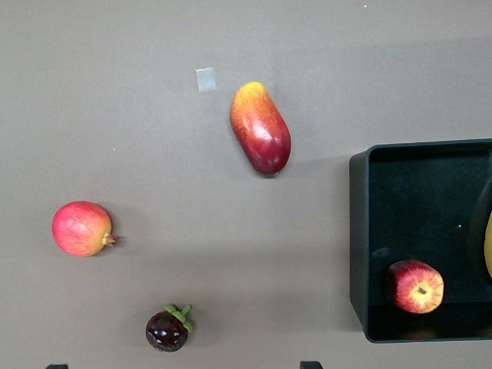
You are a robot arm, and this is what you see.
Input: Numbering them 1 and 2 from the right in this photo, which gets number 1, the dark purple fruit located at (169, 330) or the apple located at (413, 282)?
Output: The apple.
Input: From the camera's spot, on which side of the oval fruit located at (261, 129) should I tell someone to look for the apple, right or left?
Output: Right.
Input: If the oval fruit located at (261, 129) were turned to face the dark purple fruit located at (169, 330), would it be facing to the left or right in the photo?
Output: Left.
